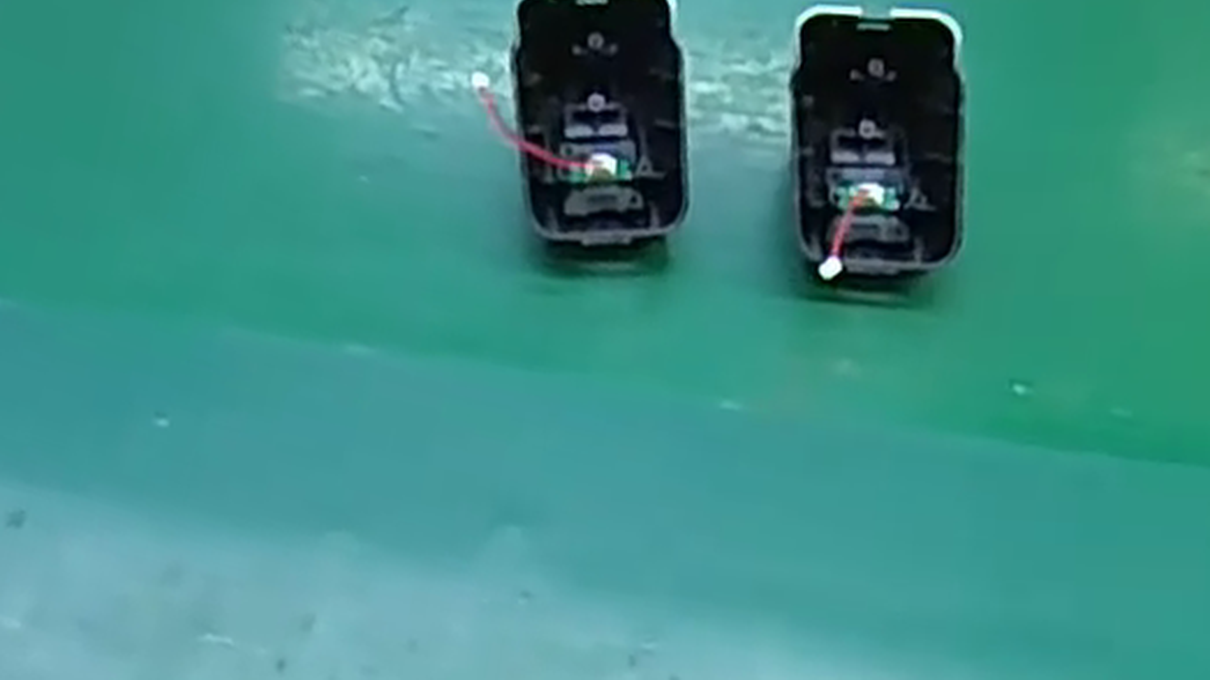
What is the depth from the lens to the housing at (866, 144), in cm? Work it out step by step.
Edge pixels: (876, 14), (876, 279)
True span across the view ≈ 7.1 cm
Span in the image = 279 − 14 = 265 px
Focal length ≈ 1480 px
Depth = focal length × true span ÷ span in the image = 1480 × 7.1 ÷ 265 = 39.7 cm
